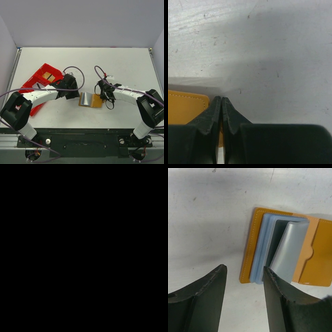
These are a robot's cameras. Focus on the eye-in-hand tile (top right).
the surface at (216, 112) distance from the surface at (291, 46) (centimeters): 9
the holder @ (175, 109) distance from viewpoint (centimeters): 13
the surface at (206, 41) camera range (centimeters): 13
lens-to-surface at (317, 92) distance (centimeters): 16
